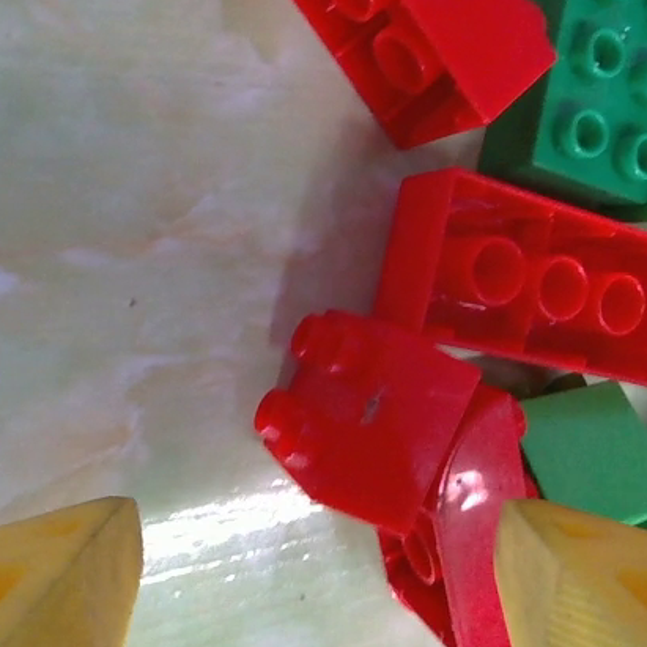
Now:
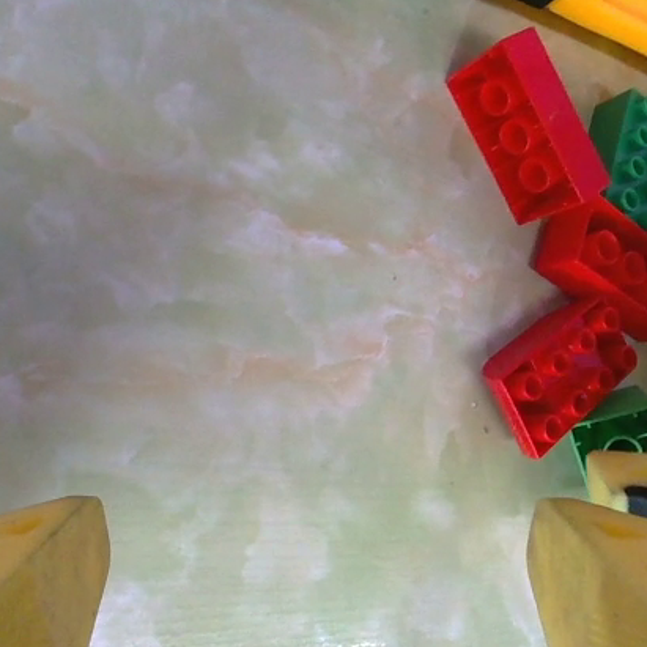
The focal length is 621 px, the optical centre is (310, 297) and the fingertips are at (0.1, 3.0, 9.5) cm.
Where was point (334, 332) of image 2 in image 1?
[23, 436]
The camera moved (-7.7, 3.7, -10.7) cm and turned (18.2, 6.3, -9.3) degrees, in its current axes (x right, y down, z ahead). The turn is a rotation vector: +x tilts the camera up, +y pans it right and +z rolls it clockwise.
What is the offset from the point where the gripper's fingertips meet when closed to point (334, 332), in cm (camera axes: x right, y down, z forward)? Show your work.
Same point in image 1: (23, 436)
Lens distortion: small
Without the rotation = (23, 436) rotated by (-18.2, -6.3, 9.3) degrees = (-150, 617)
Shift in x = -150 − 334 = -484 px
Pixels from centre = -150 − 310 = -460 px
Depth = (focal length × move right − pixels from centre × move ahead) ÷ shift = (621 × (-7.7) − (-460) × (-10.7)) ÷ (-484) = (-4781.7 − 4922) ÷ (-484) = -9703.7 ÷ (-484) = 20.0 cm
Right of the camera = (x − centre x) × depth ÷ focal length = (334 − 310) × 20.0 ÷ 621 = 0.8 cm
Down from the camera = (y − centre y) × depth ÷ focal length = (332 − 297) × 20.0 ÷ 621 = 1.1 cm
From the fingertips = (right, down, depth) − fingertips = (0.8, 1.1, 20.0) − (0.1, 3.0, 9.5) = (0.7, -1.9, 10.5) cm
Would the fingertips close on that exact spot? no
